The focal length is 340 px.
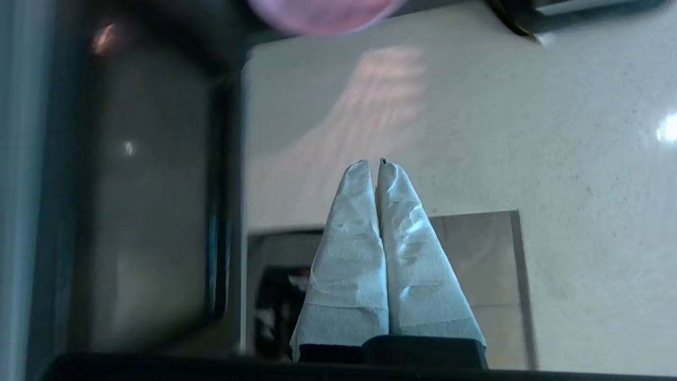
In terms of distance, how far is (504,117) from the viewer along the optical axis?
0.415 meters

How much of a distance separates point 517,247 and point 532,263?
0.026 meters

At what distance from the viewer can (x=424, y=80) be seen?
1.425ft

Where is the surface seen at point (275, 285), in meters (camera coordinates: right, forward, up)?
(-0.086, 0.450, -0.122)

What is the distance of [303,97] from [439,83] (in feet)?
0.577

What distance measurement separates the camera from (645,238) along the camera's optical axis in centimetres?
39.0

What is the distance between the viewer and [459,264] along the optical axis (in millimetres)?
419

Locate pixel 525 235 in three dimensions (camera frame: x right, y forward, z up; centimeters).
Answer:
(22.1, 40.7, -5.2)

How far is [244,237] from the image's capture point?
45.9 centimetres

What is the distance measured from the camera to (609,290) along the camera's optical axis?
1.284 feet

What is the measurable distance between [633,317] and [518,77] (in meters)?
0.307

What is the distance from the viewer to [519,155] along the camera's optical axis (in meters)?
0.410

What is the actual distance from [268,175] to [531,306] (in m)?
0.364

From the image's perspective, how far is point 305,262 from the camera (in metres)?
0.443

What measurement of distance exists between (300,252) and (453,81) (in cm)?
29.2

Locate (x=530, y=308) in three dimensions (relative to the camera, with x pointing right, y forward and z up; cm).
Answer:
(22.7, 40.4, -13.8)

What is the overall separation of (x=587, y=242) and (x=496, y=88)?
213 mm

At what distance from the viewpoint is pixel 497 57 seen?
0.421 metres
